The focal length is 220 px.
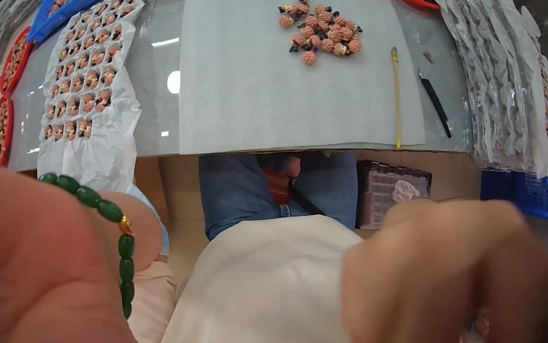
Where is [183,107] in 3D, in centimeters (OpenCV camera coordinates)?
(-13.4, -9.6, 29.7)

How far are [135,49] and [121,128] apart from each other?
0.159 m

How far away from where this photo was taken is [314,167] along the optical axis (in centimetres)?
53.3

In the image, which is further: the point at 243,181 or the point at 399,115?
the point at 243,181

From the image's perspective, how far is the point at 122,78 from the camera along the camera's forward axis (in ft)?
0.839

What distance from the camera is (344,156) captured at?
0.511 metres

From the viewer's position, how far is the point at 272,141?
306 mm

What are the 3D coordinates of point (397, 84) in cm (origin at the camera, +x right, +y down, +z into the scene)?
(20.6, -14.4, 29.9)

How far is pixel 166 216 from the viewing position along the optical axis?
1018 millimetres

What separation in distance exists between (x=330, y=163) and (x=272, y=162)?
23.3cm

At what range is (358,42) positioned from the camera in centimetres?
27.4

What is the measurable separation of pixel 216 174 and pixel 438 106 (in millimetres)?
482

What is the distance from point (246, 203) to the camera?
47.9 cm

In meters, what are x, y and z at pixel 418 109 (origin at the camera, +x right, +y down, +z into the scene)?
(0.252, -0.107, 0.308)

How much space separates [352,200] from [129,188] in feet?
1.494

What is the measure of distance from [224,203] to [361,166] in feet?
2.505

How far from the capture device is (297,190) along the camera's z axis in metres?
0.512

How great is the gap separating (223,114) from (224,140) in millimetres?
38

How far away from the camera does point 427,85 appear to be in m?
0.305
